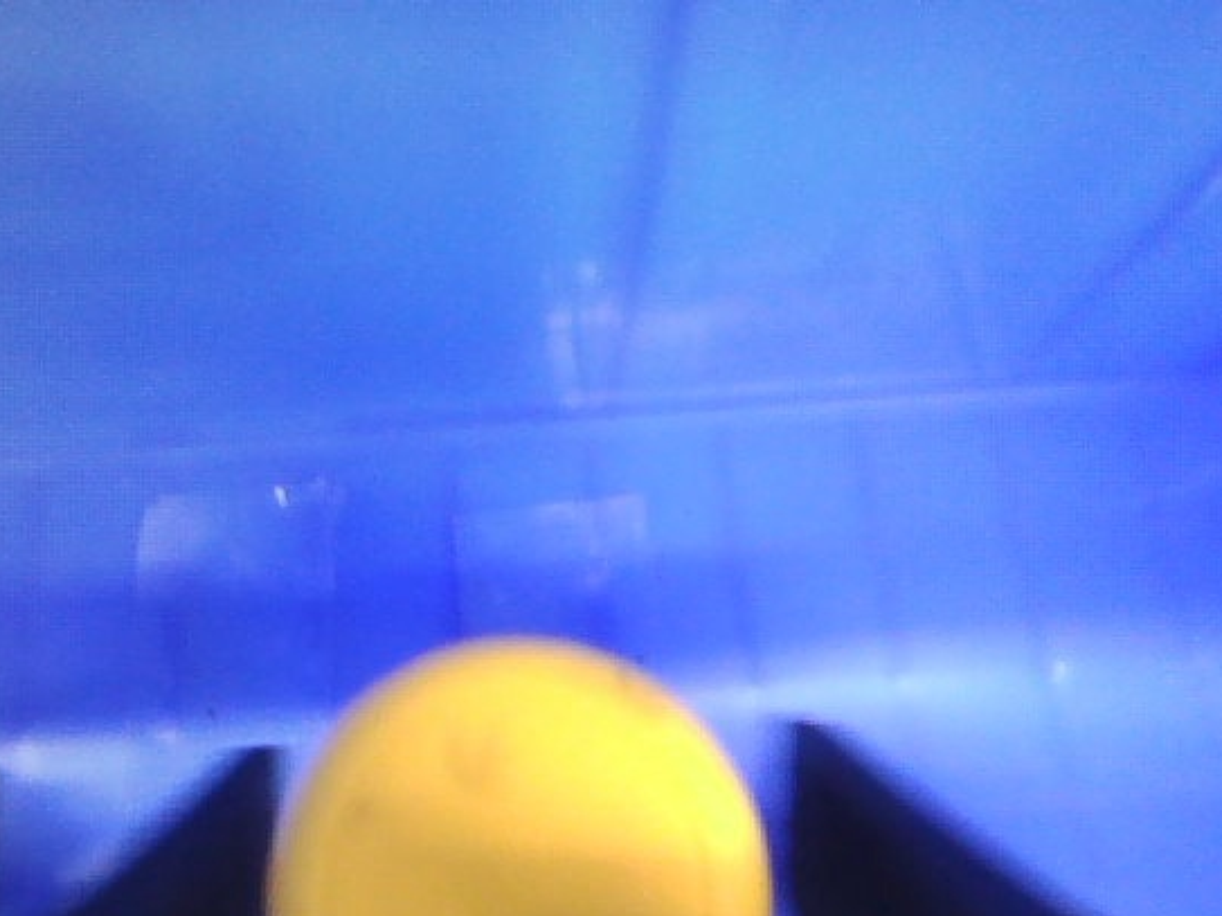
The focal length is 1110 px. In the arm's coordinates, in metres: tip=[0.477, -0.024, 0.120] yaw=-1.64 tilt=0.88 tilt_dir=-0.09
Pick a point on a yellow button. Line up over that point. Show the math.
Yellow button: pixel (523, 869)
Where the gripper would land: (539, 818)
Offset right in the picture ≈ -0.002 m
Offset up in the picture ≈ -0.011 m
Picture right, in the arm's axes = (cos(yaw), sin(yaw)) = (cos(-1.64), sin(-1.64)) = (-0.069, -0.998)
Picture up, in the arm's axes = (-sin(yaw), cos(yaw)) = (0.998, -0.069)
Move = offset right × picture right + offset up × picture up = -0.002 × (-0.069, -0.998) + (-0.011) × (0.998, -0.069) = (-0.011, 0.003) m
Goal = tip + move = (0.477, -0.024) + (-0.011, 0.003) = (0.466, -0.021) m
Length of the move = √((-0.011)² + 0.003²) = 0.011 m
Lined up already (within 0.02 m)? 0.011 < 0.02, so yes
